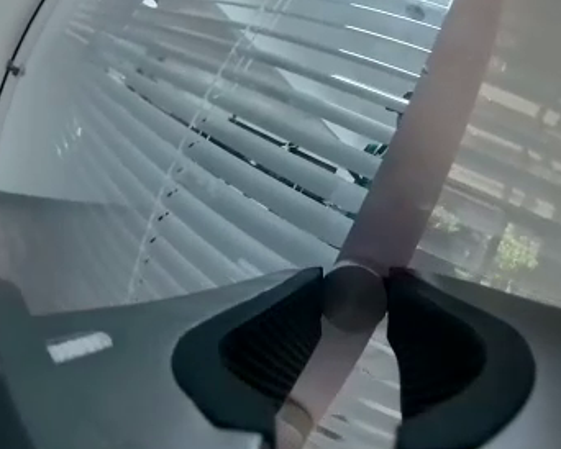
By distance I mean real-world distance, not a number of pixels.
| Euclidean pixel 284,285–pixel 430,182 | 7 cm. |
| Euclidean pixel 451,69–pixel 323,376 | 17 cm. |
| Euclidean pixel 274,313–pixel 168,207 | 16 cm. |
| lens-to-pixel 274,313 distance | 9 cm. |
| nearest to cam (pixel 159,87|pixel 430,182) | Pixel 430,182. |
